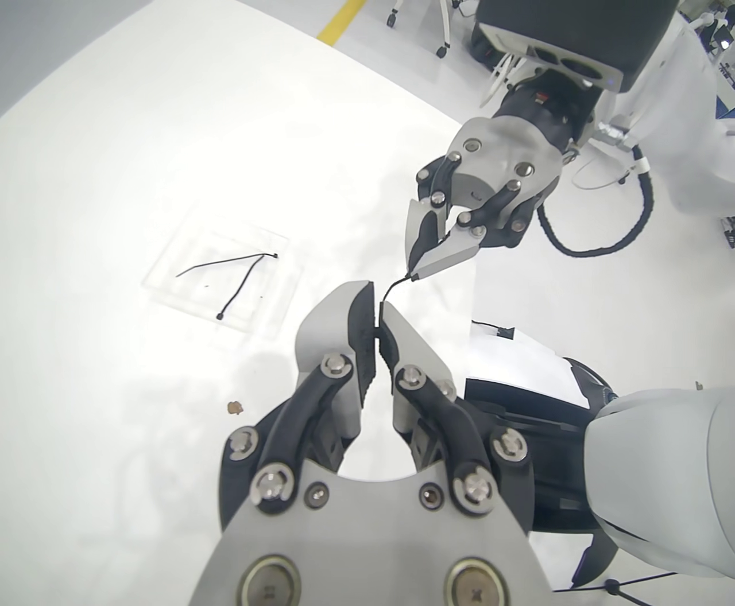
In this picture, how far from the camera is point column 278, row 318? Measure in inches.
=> It's 11.4 inches away.
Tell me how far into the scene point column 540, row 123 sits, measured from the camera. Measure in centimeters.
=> The depth is 16.9 centimeters.
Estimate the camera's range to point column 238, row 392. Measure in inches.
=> The depth is 10.0 inches.
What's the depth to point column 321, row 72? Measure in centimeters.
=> Looks like 42.6 centimeters.
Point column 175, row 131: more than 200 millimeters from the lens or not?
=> yes
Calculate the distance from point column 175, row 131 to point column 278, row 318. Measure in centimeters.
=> They're about 25.8 centimeters apart.
